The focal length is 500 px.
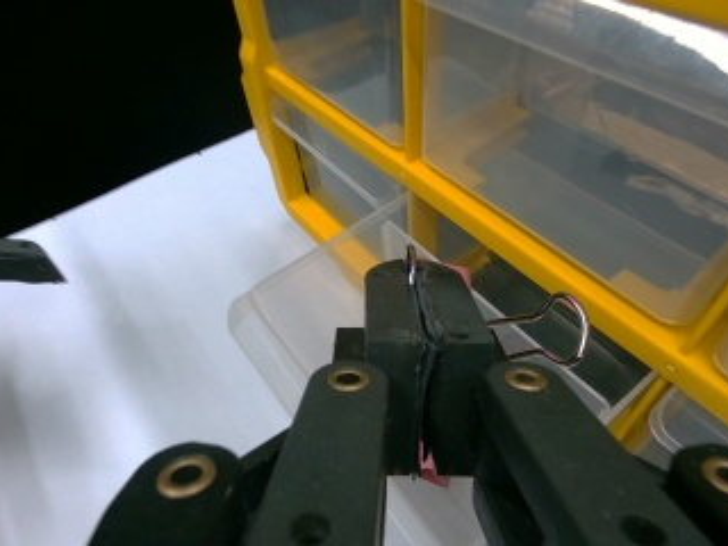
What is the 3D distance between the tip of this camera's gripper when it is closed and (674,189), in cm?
7.2

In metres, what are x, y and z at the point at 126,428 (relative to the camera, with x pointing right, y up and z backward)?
(-0.130, -0.085, -0.270)

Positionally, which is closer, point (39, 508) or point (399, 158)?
point (399, 158)

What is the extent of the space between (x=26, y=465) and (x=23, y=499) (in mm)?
19

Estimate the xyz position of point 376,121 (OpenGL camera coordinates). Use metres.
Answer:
(0.006, 0.066, -0.217)

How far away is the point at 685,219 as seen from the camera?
0.121 metres

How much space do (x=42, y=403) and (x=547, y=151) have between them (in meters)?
0.299

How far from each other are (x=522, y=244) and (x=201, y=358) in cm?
20.6

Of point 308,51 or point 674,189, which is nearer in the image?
point 674,189

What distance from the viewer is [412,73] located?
0.579 ft

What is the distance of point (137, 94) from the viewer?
55.0 centimetres

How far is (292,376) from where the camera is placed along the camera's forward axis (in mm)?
168

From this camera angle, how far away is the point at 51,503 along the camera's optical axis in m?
0.247

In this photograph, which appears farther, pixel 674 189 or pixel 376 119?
pixel 376 119

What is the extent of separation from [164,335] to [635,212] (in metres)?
0.272

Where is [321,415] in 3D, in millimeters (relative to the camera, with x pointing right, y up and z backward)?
(-5, -18, -64)

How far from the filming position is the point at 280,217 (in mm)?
372

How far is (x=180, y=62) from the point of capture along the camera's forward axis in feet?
1.836

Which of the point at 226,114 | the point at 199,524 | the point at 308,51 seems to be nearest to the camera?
the point at 199,524

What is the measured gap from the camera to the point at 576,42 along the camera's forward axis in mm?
114

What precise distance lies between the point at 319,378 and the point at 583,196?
0.108 m

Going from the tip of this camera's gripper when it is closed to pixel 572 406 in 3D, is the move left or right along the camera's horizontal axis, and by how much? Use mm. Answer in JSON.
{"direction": "right", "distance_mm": 18}

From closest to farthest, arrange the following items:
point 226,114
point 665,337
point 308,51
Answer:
point 665,337 < point 308,51 < point 226,114

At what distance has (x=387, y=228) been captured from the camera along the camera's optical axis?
0.693ft

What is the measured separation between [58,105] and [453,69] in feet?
1.650

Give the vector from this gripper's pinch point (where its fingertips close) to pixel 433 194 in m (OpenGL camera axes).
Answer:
(0.018, 0.038, -0.087)

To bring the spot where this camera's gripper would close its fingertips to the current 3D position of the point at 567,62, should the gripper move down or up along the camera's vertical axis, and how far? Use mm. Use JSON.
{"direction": "up", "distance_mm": 61}
